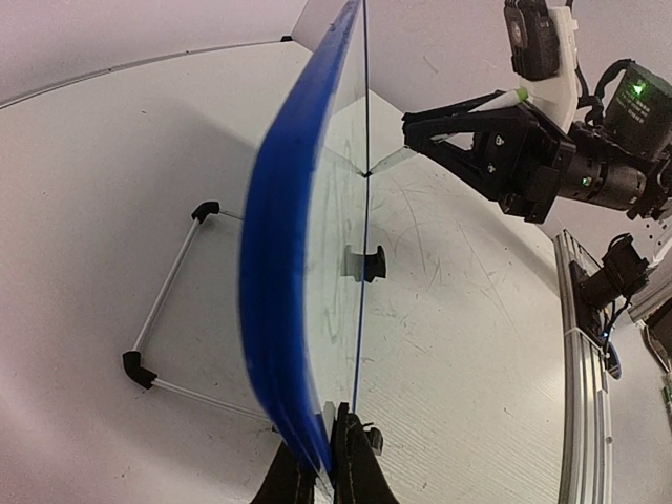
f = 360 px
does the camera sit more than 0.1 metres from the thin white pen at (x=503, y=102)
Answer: yes
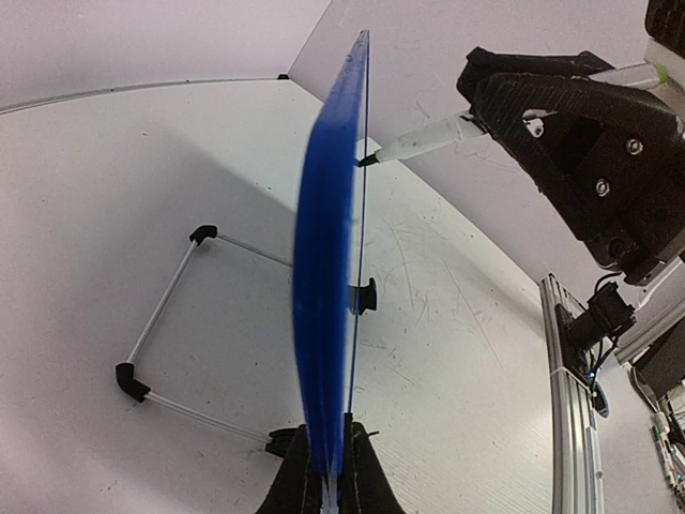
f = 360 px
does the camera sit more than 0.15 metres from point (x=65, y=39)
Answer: yes
